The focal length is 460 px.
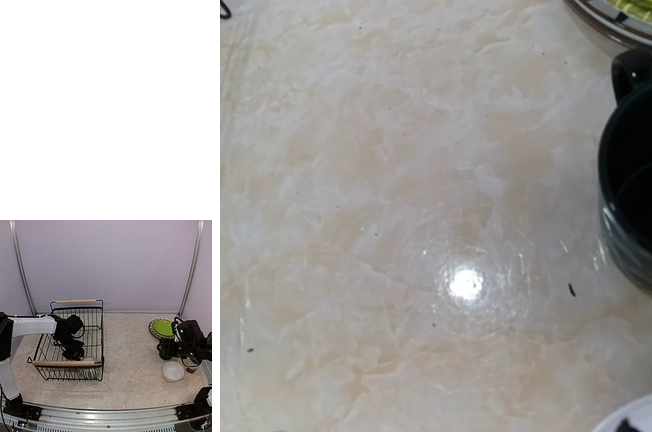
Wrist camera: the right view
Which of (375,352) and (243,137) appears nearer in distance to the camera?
(375,352)

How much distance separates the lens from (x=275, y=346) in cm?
29.3

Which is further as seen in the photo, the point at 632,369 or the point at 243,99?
the point at 243,99

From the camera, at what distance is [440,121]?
306mm

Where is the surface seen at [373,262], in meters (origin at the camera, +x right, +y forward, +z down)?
(-0.040, 0.290, 0.029)

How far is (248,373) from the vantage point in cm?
29.4

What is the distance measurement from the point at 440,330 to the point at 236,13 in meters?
0.38

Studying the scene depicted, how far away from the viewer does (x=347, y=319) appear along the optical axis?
0.28 meters

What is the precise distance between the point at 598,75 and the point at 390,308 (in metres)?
0.20

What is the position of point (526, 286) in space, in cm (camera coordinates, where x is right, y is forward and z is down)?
(5.1, 25.5, 4.0)

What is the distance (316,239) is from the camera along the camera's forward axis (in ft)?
1.01

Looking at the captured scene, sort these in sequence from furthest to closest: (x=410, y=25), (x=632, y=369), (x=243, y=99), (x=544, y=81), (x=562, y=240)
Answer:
(x=243, y=99)
(x=410, y=25)
(x=544, y=81)
(x=562, y=240)
(x=632, y=369)

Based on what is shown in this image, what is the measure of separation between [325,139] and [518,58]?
15.0 cm

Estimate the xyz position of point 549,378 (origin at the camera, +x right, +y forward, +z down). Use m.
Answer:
(0.061, 0.236, 0.088)

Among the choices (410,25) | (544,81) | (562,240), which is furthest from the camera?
(410,25)

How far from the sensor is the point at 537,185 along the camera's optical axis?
272 mm

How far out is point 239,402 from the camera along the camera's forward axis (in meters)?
0.29

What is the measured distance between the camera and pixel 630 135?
20.4 cm

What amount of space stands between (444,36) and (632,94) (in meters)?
0.19

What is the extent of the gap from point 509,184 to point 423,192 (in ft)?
0.18

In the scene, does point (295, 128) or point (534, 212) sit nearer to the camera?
point (534, 212)

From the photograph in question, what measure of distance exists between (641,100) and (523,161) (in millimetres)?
103

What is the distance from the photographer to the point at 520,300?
0.25 m
